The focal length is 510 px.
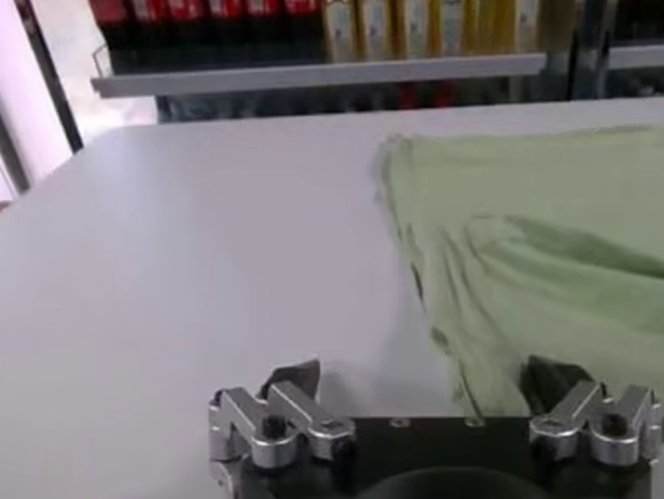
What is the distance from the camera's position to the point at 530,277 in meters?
0.275

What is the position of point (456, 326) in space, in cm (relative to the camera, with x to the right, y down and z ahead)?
(6.3, 3.8, 25.2)

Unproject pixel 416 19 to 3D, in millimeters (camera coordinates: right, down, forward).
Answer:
(163, -440, 964)

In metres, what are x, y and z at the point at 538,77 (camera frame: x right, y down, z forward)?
(0.422, -0.352, 0.999)

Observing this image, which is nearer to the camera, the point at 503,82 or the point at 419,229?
the point at 419,229

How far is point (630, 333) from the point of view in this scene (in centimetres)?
23.3

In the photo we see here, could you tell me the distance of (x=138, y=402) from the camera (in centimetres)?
24.3

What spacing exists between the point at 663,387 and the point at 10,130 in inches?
79.45

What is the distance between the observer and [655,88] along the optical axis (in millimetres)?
1156

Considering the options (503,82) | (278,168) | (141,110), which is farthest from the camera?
(141,110)

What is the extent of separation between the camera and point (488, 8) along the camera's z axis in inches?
37.50

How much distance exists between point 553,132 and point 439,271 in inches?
9.88

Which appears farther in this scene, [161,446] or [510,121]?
[510,121]

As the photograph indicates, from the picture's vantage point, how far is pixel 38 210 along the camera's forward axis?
0.420m

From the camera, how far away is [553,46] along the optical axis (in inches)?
36.73

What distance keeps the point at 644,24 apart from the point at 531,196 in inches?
34.01

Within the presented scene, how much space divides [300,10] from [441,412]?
3.024ft

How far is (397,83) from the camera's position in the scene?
1199 millimetres

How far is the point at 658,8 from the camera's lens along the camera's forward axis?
3.043ft

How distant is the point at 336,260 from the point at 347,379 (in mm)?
98

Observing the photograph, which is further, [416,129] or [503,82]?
[503,82]

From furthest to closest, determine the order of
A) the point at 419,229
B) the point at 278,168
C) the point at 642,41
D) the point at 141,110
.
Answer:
the point at 141,110 → the point at 642,41 → the point at 278,168 → the point at 419,229

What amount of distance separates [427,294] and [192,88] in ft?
2.946
